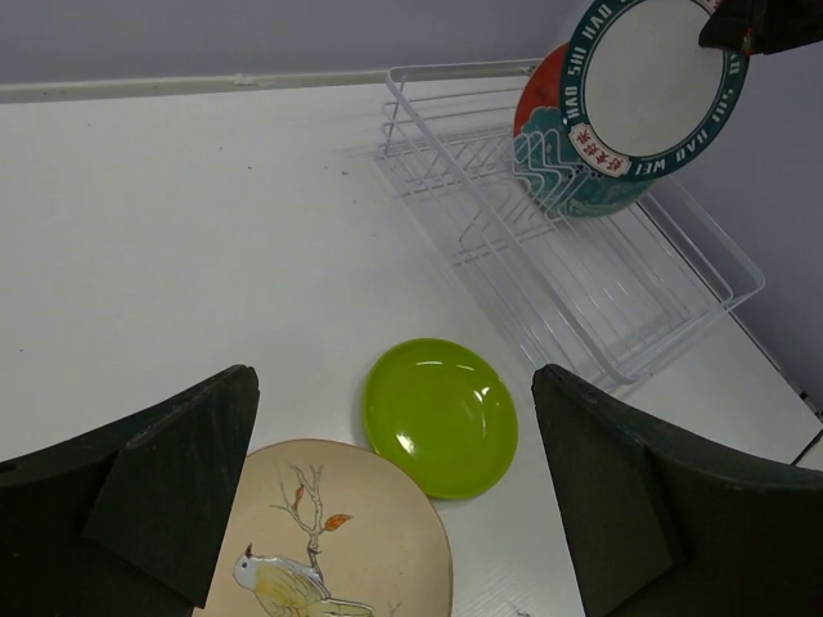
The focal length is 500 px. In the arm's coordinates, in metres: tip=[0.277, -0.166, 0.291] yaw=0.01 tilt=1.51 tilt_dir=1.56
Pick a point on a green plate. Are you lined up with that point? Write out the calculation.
Green plate: pixel (439, 408)
Where the gripper would land, going straight down: (282, 545)
Error right in the picture ≈ 0.125 m
Error up in the picture ≈ 0.129 m
Picture right, in the arm's axes = (cos(yaw), sin(yaw)) = (cos(0.01), sin(0.01)) = (1.000, 0.010)
Picture up, in the arm's axes = (-sin(yaw), cos(yaw)) = (-0.010, 1.000)
Move = error right × picture right + error up × picture up = 0.125 × (1.000, 0.010) + 0.129 × (-0.010, 1.000) = (0.124, 0.130) m
New position = tip + move = (0.277, -0.166) + (0.124, 0.130) = (0.401, -0.036) m
Distance to move = √(0.124² + 0.130²) = 0.180 m
Lined up (within 0.02 m)? 0.180 ≥ 0.02, so no
